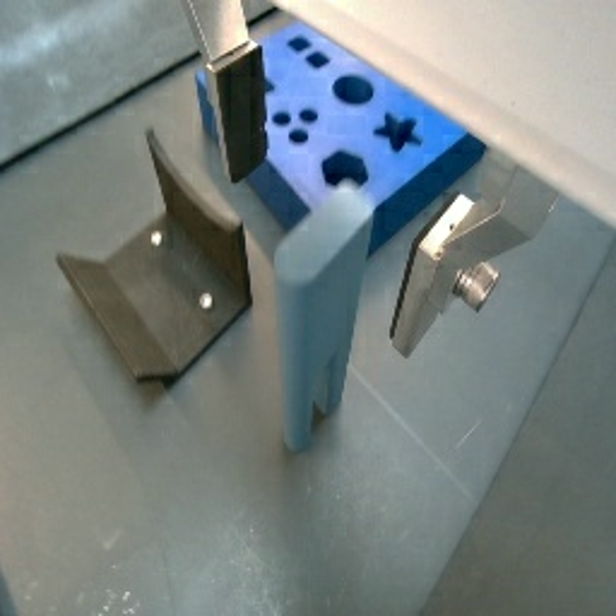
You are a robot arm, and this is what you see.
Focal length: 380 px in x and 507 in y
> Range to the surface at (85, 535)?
About 24.7 cm.
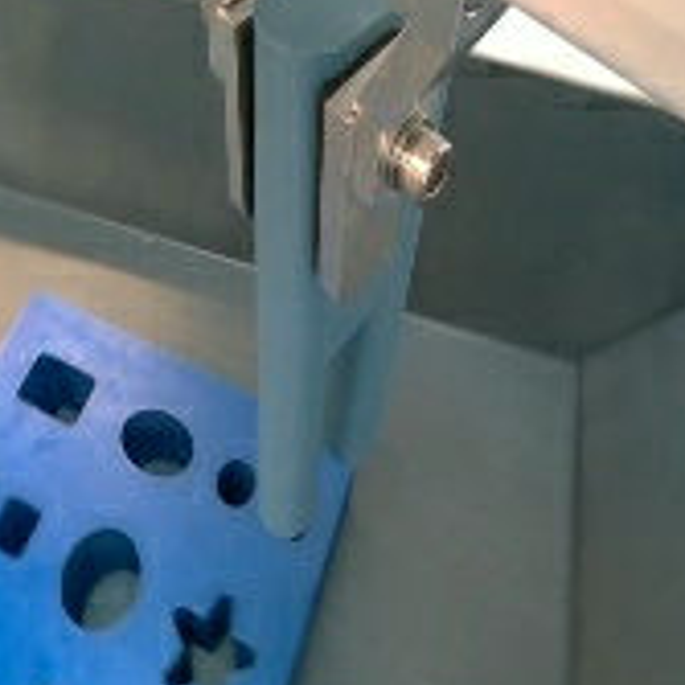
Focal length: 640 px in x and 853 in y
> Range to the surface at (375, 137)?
About 11.8 cm.
